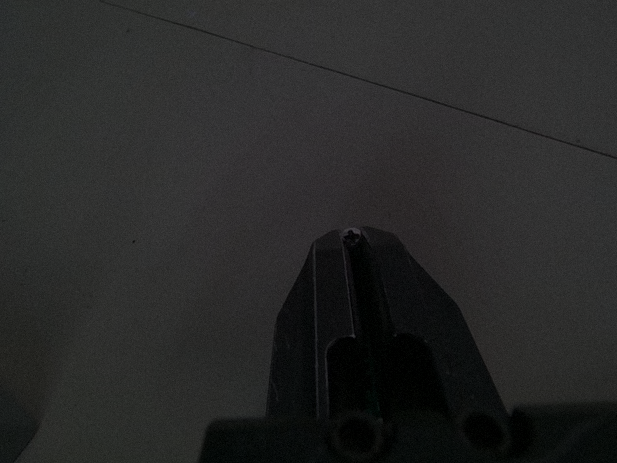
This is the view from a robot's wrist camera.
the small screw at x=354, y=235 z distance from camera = 3.5 inches
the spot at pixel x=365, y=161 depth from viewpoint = 5.2 inches
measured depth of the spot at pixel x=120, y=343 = 4.4 inches
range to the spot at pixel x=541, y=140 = 5.0 inches
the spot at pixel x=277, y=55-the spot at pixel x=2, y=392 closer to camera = The spot at pixel x=2, y=392
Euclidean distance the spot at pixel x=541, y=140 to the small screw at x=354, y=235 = 3.3 inches
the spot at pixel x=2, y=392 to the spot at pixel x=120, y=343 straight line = 1.4 inches
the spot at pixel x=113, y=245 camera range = 5.0 inches
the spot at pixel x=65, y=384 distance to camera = 4.3 inches
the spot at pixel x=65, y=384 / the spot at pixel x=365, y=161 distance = 4.6 inches
